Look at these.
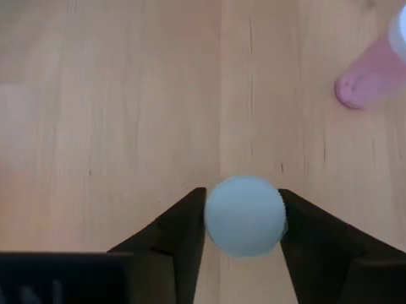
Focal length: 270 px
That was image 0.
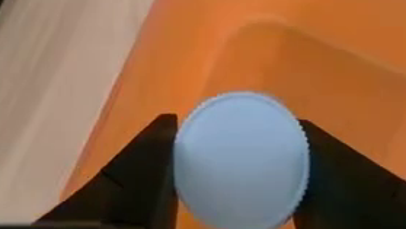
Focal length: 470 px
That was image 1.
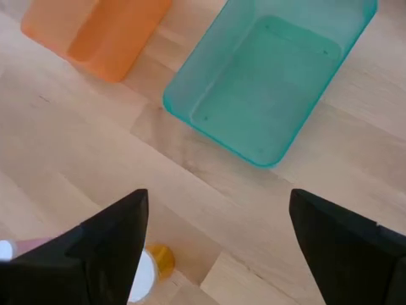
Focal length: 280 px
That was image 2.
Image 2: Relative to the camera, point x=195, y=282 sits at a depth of 11.4 inches.
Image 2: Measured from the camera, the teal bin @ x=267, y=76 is 12.6 inches away.
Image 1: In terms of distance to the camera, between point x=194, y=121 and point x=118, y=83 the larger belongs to point x=118, y=83.
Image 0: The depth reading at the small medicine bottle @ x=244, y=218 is 3.2 inches.
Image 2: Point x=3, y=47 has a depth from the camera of 16.9 inches.
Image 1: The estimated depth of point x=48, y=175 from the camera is 6.3 inches.
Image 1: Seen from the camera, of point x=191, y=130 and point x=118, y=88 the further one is point x=118, y=88.
